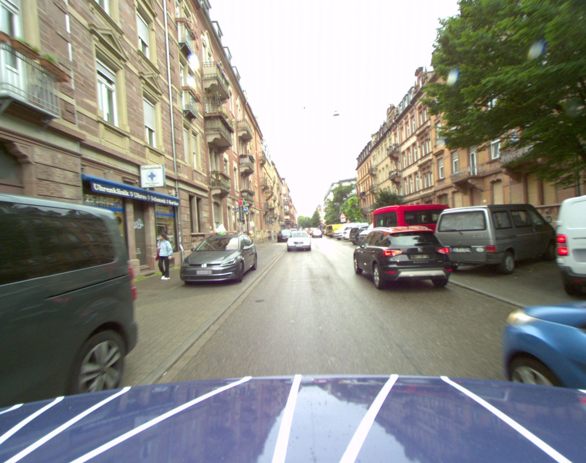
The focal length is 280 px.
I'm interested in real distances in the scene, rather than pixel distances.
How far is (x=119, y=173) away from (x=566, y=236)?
1154cm

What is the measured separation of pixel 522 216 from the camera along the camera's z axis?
8310mm

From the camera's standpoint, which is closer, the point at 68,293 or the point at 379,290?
the point at 68,293

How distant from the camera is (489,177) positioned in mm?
21114

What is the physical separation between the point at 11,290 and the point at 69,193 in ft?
21.6

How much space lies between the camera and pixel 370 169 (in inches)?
2282

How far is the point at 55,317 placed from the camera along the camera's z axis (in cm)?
216

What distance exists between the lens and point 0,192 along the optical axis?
5798 mm

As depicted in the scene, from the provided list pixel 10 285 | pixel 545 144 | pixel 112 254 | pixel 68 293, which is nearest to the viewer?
pixel 10 285

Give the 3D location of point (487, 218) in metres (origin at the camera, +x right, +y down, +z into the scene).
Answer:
(5.22, -0.35, 7.49)

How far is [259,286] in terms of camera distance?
8.68 metres

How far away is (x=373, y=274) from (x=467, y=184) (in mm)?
21812

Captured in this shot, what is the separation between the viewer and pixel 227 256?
8.58 metres

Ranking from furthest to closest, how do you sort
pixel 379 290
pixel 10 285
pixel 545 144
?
pixel 545 144 > pixel 379 290 > pixel 10 285

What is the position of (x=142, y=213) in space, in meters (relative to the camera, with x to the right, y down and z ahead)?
(-5.65, -0.69, 10.91)

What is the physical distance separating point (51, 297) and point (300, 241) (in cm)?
1856

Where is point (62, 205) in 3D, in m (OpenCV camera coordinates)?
(-5.51, -0.63, 6.97)

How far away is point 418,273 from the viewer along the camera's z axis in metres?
6.30

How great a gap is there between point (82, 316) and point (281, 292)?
18.2ft

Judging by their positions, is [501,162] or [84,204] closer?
[84,204]

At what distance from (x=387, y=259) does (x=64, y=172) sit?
804cm

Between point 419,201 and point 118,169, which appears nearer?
point 118,169

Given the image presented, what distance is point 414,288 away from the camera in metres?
7.58
